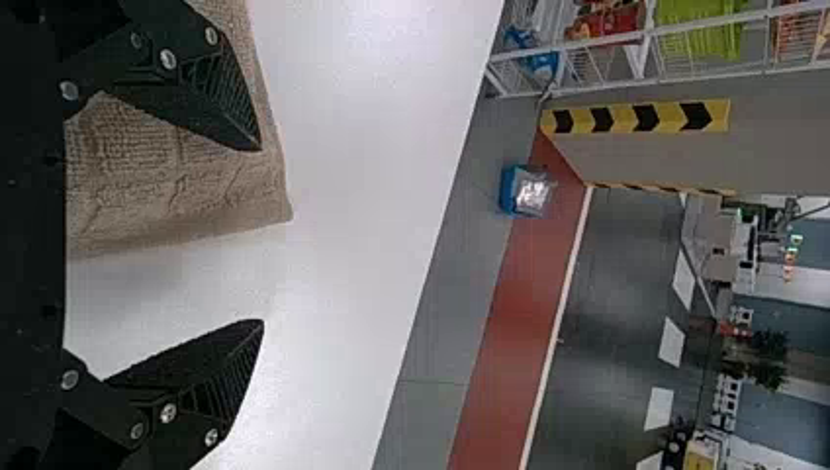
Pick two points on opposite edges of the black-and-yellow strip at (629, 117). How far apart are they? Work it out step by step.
Actual size ≈ 79.0 cm
Endpoints: (541, 120), (726, 115)
Size in pixels = √((726 - 541)² + (120 - 115)²) = 185 px
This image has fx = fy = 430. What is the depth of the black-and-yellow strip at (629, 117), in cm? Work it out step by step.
Depth = focal length × actual size / size in pixels = 430 × 79.0 / 185 = 183.6 cm
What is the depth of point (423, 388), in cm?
172.0
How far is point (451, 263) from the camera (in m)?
1.75
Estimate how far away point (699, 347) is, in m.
8.11
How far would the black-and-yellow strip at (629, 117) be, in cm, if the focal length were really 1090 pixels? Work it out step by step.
Depth = focal length × actual size / size in pixels = 1090 × 79.0 / 185 = 465.5 cm
